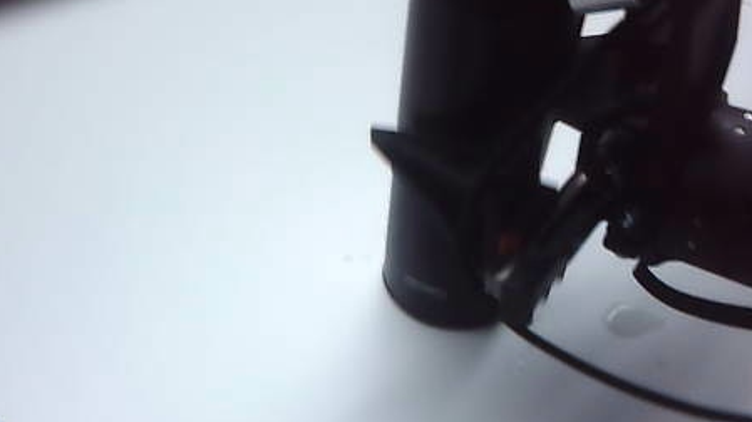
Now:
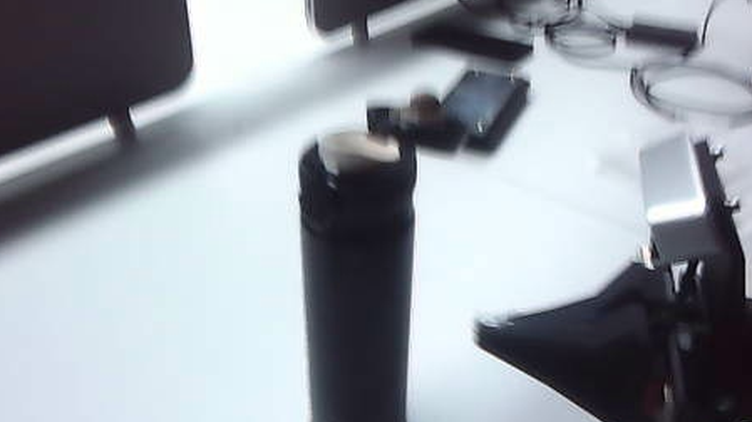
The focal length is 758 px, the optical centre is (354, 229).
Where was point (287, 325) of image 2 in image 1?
hidden
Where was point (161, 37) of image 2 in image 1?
out of view
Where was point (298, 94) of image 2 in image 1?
out of view
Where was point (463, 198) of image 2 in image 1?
hidden
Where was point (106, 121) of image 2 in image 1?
out of view
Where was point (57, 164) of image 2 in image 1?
out of view
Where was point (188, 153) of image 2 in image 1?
out of view
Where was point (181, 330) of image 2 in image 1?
[300, 114]
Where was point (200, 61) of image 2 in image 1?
out of view
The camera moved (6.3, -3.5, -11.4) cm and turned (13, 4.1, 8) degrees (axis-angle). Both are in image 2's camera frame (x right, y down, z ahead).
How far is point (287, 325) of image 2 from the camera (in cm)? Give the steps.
Same point in image 1: hidden, so can't triangulate
Depth ≈ 58.8 cm
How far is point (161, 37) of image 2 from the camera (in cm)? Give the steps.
Same point in image 1: out of view, so can't triangulate
Depth ≈ 82.4 cm
